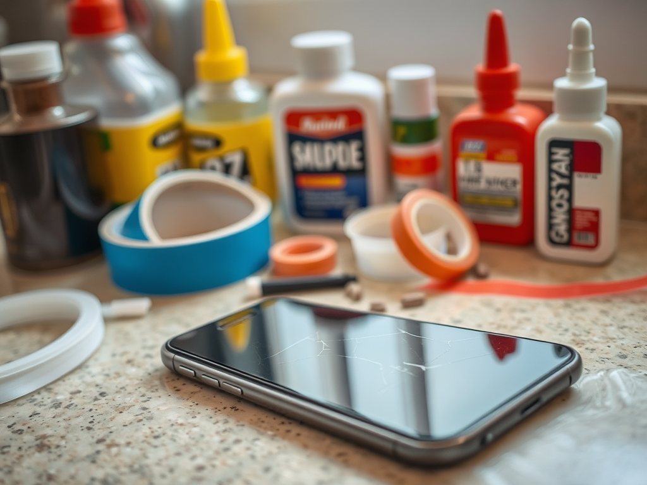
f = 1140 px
the small bottle with green label at x=414, y=129 to the white glue bottle at x=577, y=163 dist ... 3.4in.
lens-to-blue painter's tape roll at x=188, y=235 distance ... 22.0in.
distance between the blue painter's tape roll at x=188, y=235 and the black marker pen at x=294, y=285 ... 3.0in.
the smartphone at x=378, y=375 depth ... 16.3in.
